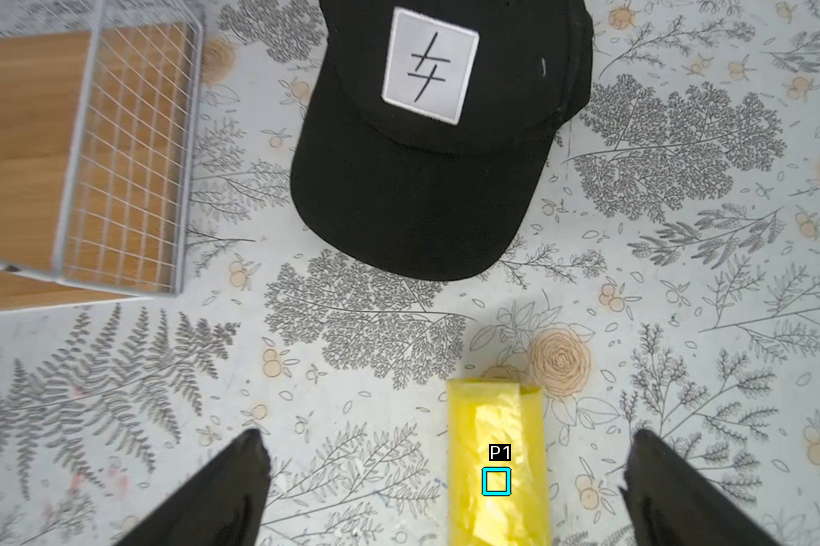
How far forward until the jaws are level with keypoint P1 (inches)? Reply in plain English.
The along-axis distance from the fingertips to keypoint P1 works out to 1.9 inches.
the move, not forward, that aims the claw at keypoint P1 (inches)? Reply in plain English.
The horizontal and vertical correction to target keypoint P1 is 0.9 inches to the right and 3.5 inches down.
